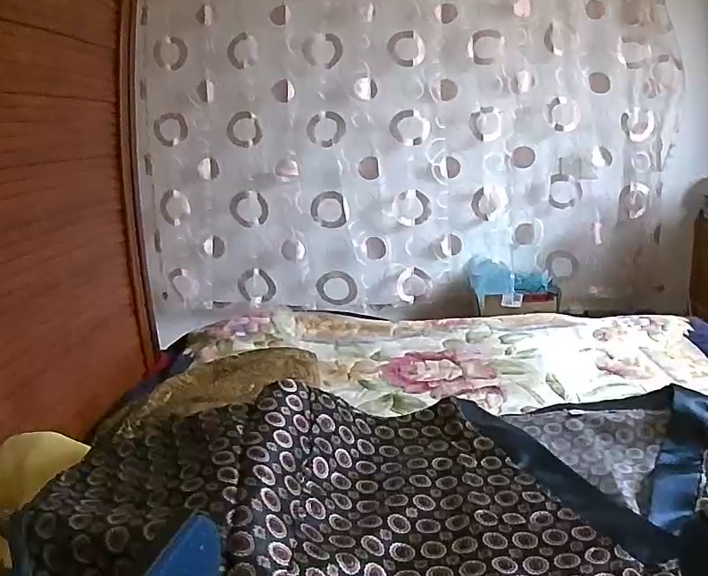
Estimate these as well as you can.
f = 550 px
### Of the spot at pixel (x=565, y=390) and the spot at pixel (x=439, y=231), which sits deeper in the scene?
spot at pixel (x=439, y=231)

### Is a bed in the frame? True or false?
true

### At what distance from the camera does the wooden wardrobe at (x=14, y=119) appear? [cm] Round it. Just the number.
76

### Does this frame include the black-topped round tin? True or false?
false

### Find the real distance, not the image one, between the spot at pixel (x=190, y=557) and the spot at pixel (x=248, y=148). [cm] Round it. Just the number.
208

